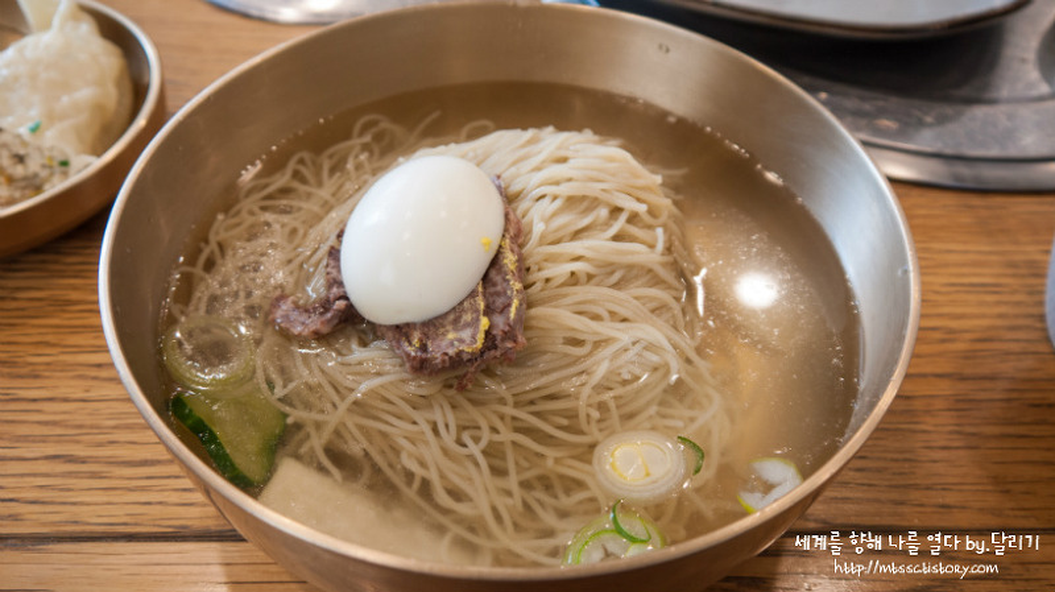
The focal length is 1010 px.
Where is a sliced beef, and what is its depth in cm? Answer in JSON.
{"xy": [439, 334], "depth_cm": 27.1}
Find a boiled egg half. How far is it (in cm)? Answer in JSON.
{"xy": [421, 239], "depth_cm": 26.6}
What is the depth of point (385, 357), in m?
0.284
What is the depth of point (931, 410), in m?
0.289
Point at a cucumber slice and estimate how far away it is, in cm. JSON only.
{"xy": [234, 433], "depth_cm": 26.3}
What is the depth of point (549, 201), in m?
0.312
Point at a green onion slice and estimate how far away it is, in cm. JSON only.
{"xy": [613, 537], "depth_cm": 24.5}
